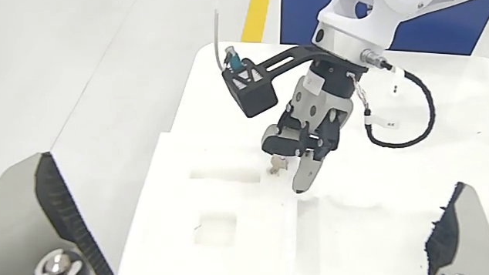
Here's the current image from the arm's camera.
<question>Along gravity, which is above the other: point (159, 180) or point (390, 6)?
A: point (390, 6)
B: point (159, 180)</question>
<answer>A</answer>
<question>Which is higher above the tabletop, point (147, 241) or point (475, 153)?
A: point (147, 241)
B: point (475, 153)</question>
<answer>A</answer>
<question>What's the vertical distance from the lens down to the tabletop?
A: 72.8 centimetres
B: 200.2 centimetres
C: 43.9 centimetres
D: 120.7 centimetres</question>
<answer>C</answer>
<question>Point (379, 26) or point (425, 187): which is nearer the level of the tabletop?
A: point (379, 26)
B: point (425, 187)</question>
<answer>B</answer>
